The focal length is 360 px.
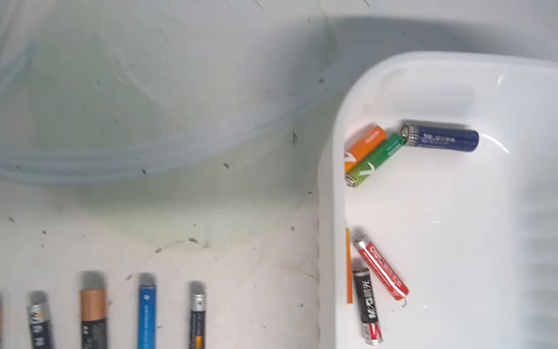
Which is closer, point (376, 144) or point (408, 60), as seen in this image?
point (408, 60)

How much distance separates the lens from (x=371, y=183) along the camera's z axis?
235 mm

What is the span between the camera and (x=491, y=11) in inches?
10.58

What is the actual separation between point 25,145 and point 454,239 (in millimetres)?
270

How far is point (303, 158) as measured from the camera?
0.233 meters

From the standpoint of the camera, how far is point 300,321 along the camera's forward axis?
0.722ft

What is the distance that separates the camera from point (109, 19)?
22.5cm

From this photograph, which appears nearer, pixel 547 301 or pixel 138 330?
pixel 138 330

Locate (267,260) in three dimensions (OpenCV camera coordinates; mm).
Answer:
(-8, 50, 222)

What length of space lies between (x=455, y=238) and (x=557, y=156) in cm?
7.9

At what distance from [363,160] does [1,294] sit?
0.736 ft

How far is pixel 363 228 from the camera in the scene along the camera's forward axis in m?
0.229

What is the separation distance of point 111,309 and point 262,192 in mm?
110

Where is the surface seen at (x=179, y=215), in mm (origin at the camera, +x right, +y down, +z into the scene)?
(-61, 24, 217)

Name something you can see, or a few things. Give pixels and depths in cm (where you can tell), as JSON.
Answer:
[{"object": "storage box", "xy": [329, 348]}, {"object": "black battery", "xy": [367, 303], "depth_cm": 21.8}]

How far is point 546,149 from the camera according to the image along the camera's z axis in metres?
0.247

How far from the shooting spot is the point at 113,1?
22.7 centimetres

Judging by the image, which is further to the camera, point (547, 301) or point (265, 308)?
point (547, 301)
